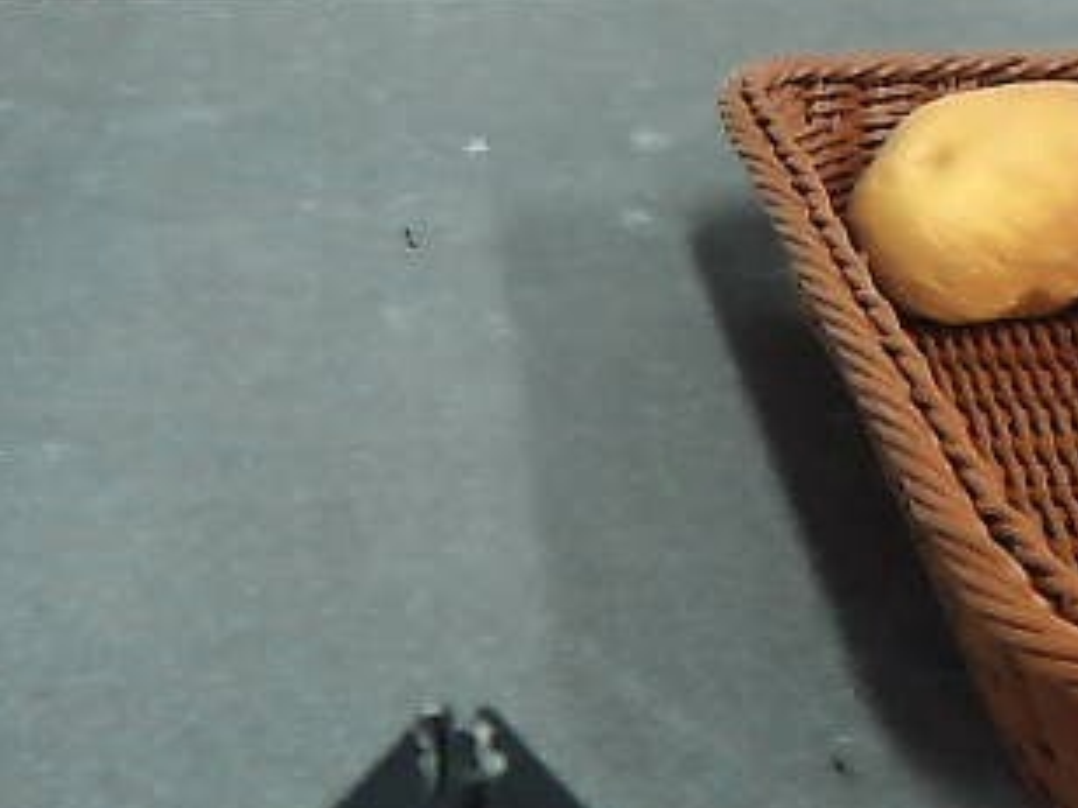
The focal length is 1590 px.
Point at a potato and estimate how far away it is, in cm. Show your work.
Position in the image: (1006, 197)
Edge pixels: (1001, 85), (1036, 313)
Apparent size = sqrt((1036 - 1001)**2 + (313 - 85)**2) = 231 px
Real size ~ 6.2 cm
Distance from the camera = focal length * real size / apparent size = 1590 * 6.2 / 231 = 42.7 cm
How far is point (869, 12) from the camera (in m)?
0.728
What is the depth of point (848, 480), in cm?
39.2
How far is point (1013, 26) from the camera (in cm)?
71.4
